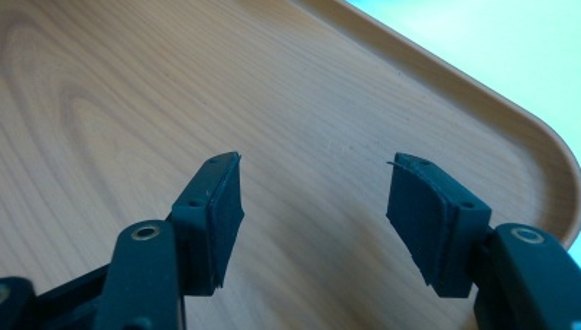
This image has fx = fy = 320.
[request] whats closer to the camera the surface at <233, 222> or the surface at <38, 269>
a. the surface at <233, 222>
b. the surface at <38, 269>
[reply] a
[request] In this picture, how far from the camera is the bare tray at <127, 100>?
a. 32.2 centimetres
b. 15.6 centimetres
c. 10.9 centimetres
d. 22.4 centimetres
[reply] b
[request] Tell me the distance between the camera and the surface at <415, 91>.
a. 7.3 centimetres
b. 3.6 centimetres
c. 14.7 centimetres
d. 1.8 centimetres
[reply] c
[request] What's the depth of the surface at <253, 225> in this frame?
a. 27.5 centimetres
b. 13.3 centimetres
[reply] b
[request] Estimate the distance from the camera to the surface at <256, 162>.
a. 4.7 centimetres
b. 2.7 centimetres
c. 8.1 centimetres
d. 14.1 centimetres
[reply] d
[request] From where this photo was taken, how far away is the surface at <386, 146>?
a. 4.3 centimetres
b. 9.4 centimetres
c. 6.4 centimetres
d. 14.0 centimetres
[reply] d
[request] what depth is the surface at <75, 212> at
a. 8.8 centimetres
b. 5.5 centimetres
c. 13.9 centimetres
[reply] c
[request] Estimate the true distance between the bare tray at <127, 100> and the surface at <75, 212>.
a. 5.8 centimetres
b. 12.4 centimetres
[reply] a
